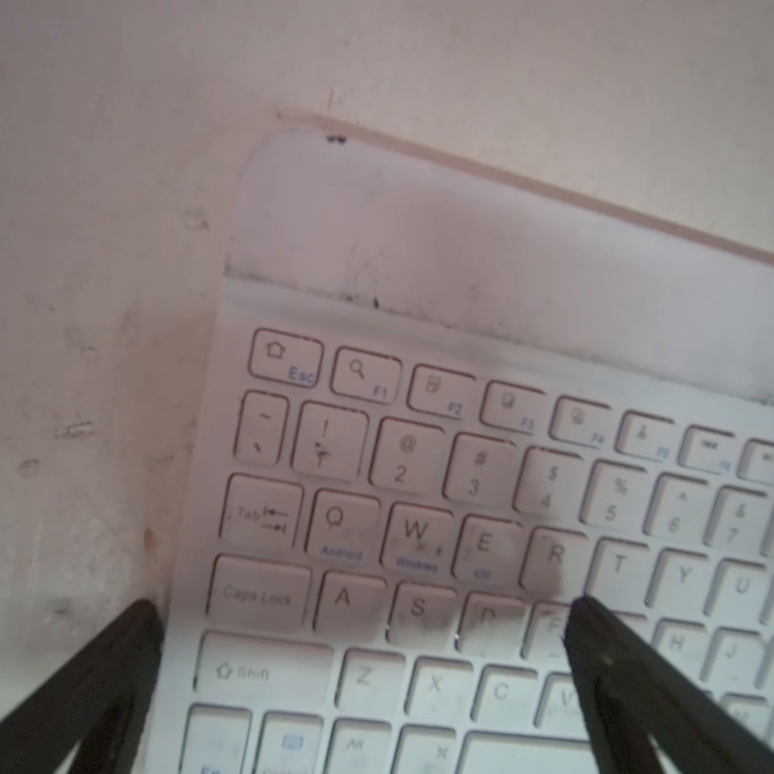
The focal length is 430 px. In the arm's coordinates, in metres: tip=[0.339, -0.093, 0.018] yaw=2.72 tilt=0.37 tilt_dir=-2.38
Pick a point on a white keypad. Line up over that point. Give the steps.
White keypad: at (517, 407)
Where the gripper would land: (358, 606)
Offset right in the image: about 0.036 m
Offset up in the image: about 0.044 m
Image right, in the arm's axes = (cos(yaw), sin(yaw)) = (cos(2.72), sin(2.72)) = (-0.912, 0.409)
Image up, in the arm's axes = (-sin(yaw), cos(yaw)) = (-0.409, -0.912)
Move = offset right * image right + offset up * image up = 0.036 * (-0.912, 0.409) + 0.044 * (-0.409, -0.912) = (-0.051, -0.025) m
Target = tip + move = (0.339, -0.093) + (-0.051, -0.025) = (0.288, -0.118) m
Length of the move = sqrt((-0.051)^2 + (-0.025)^2) = 0.057 m
Already lined up (within 0.02 m)? 0.057 >= 0.02, so no
